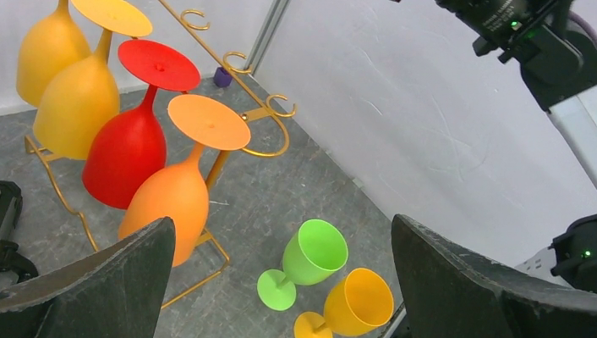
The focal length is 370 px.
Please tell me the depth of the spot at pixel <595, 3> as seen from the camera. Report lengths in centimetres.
59.5 cm
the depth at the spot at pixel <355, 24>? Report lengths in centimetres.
85.2 cm
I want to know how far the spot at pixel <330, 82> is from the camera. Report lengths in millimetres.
941 mm
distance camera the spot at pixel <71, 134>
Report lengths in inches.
15.4 in
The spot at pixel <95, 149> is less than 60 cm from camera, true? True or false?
true
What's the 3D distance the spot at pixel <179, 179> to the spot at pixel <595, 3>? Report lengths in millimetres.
692 mm
